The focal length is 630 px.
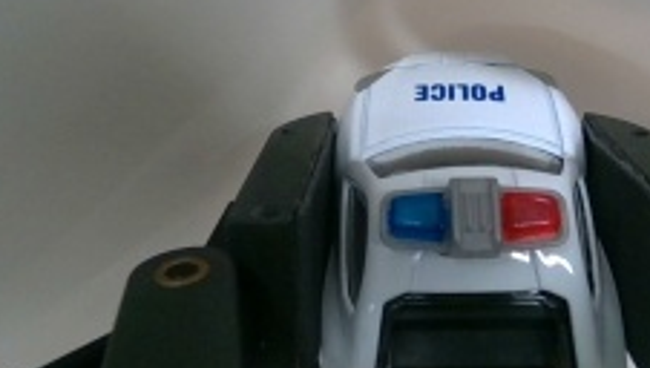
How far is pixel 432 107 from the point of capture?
0.08 meters

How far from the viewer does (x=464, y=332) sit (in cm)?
6.6

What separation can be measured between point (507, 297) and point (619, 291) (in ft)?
0.07

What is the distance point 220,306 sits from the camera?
6.3 centimetres

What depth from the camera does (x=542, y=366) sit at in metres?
0.06

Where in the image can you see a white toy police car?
(464, 245)

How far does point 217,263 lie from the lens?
0.227 feet

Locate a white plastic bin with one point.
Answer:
(56, 1)

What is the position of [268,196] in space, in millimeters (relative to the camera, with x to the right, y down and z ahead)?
(-6, 1, 74)

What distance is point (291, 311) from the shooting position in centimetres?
7.2

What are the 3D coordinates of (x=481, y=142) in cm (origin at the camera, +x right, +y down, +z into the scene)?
(1.9, -0.5, 7.5)

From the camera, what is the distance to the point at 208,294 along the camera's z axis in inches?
2.54

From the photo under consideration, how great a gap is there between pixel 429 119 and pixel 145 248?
9.5cm

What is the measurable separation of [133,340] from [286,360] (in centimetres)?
2.0

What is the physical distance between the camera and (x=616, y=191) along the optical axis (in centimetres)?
7.7
